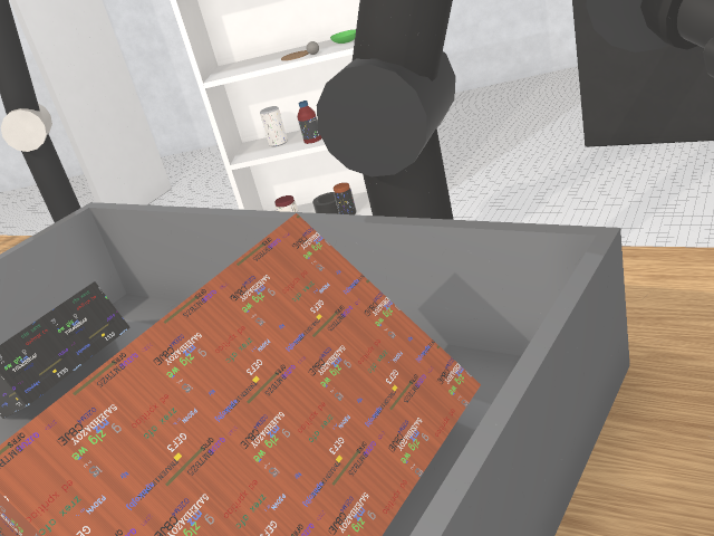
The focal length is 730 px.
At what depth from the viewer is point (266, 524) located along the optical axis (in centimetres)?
39.4

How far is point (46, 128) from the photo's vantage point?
0.909 m

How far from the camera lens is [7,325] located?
0.760 m

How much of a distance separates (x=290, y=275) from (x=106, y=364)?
0.142 meters

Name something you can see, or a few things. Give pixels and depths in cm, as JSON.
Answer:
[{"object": "box", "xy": [47, 351], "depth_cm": 67.3}]

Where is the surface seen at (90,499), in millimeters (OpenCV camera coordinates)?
(-133, 115, 360)

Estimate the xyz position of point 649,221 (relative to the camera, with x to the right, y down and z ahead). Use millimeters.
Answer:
(813, -129, 2037)

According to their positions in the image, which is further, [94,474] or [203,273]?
[203,273]

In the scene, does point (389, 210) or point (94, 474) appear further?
point (389, 210)

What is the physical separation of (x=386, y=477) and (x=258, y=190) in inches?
90.71

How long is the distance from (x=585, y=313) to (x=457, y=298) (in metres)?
0.159

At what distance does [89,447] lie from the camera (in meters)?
0.374

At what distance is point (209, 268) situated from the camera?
2.520 ft

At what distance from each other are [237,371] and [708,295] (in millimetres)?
415

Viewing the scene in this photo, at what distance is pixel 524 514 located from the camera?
398 millimetres

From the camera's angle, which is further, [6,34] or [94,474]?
[6,34]

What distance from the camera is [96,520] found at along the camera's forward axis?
35.6cm

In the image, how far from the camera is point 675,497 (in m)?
0.450
